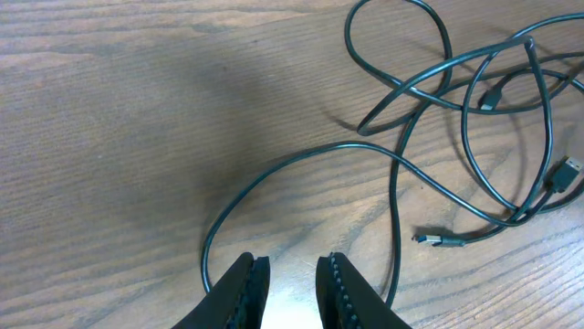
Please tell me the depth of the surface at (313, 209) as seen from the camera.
Maybe 227 mm.
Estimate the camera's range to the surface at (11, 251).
Close to 191 mm.
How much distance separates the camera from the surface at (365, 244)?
About 226 mm from the camera.
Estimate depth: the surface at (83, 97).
Roughly 223 mm.
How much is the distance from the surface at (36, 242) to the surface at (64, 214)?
Roughly 23 mm.
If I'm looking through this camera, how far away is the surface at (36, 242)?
About 194 mm.
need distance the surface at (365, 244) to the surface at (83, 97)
Estimated: 242 mm.
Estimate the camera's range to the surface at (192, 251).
It's 207 mm away.
